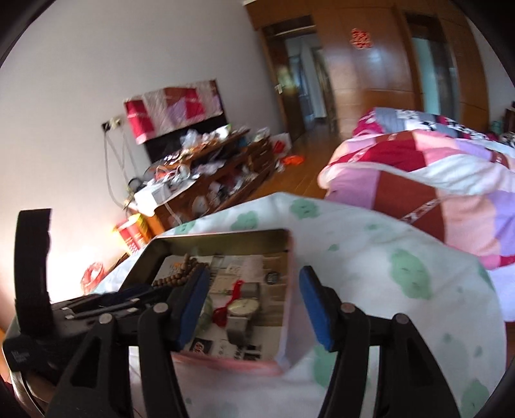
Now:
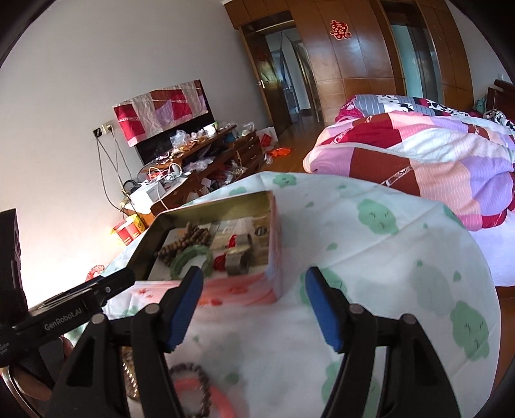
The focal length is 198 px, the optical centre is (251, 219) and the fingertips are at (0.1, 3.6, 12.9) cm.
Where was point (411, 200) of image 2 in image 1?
[447, 253]
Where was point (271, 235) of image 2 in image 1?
[285, 290]
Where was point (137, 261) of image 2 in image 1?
[129, 288]
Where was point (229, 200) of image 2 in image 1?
[235, 234]
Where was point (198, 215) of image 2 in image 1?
[198, 246]
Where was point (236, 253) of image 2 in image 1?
[241, 315]
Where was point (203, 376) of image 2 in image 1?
out of view
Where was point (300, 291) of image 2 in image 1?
[314, 366]
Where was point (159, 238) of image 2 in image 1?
[153, 265]
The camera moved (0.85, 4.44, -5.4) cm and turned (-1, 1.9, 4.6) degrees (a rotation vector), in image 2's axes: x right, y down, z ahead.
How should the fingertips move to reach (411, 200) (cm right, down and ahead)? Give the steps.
In image 1: (447, 253)
Lens distortion: too large to triangulate
Depth: about 20.2 cm
Right of the camera: about 21.7 cm
Down from the camera: about -2.6 cm
Offset = (right, down, depth) - fingertips = (21.7, -2.6, 20.2) - (0.1, 3.6, 12.9) = (21.6, -6.2, 7.3) cm
Between the fingers? no
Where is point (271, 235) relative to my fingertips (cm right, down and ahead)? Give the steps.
In image 1: (285, 290)
Lens distortion: too large to triangulate
Depth: about 19.4 cm
Right of the camera = (x - centre x) * depth / focal length = (271 - 251) * 19.4 / 198 = 2.0 cm
Down from the camera = (y - centre y) * depth / focal length = (235 - 219) * 19.4 / 198 = 1.6 cm
Offset = (right, down, depth) - fingertips = (2.0, 1.6, 19.4) - (0.1, 3.6, 12.9) = (1.9, -2.0, 6.5) cm
Between the fingers? no
